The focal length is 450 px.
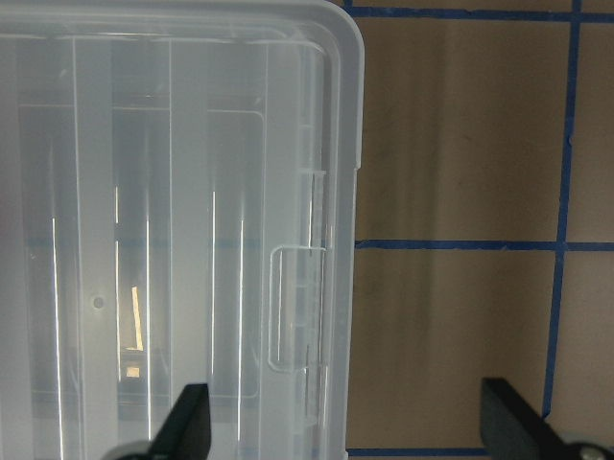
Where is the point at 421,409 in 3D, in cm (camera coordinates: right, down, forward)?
(12.6, 20.2, 50.0)

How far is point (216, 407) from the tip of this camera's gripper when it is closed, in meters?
0.29

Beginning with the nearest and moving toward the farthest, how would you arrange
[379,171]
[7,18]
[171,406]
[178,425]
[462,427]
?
[178,425] → [7,18] → [171,406] → [379,171] → [462,427]

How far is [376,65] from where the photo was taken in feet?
1.50

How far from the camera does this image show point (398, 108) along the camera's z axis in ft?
1.52

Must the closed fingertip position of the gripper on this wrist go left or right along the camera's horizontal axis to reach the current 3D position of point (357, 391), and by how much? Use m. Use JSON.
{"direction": "right", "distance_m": 0.042}

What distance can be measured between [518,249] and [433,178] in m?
0.12

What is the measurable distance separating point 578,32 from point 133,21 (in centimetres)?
43.0

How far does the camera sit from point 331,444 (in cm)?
33.2

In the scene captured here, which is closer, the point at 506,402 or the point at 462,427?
the point at 506,402

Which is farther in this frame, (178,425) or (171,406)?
(171,406)

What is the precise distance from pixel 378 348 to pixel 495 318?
0.13 m

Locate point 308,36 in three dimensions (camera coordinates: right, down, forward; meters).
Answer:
(0.000, -0.136, 0.314)

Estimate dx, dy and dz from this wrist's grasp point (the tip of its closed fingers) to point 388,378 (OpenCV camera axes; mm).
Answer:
(76, 107, 334)

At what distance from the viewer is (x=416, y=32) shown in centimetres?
45.4

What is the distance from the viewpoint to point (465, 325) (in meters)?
0.49

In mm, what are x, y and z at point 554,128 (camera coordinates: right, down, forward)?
(258, -107, 468)

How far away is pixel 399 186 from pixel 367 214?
44mm

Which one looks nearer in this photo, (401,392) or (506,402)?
(506,402)

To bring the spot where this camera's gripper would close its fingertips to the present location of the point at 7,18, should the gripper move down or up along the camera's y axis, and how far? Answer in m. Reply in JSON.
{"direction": "up", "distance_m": 0.204}

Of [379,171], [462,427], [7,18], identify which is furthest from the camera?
[462,427]

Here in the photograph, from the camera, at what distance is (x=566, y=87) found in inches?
18.26

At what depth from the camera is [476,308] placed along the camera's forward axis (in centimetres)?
48.8

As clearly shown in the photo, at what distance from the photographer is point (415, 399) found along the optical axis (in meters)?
0.50

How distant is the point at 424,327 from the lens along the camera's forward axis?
0.49 meters

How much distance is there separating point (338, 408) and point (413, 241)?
0.21 m

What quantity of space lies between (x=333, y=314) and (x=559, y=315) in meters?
0.32
